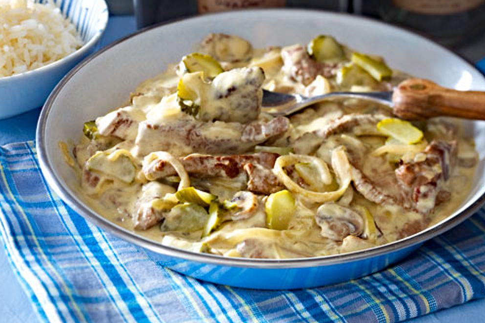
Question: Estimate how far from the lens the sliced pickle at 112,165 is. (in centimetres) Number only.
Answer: 74.0

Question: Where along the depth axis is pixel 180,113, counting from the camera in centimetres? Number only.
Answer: 75.5

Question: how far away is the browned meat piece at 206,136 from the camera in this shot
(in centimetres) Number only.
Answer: 74.8

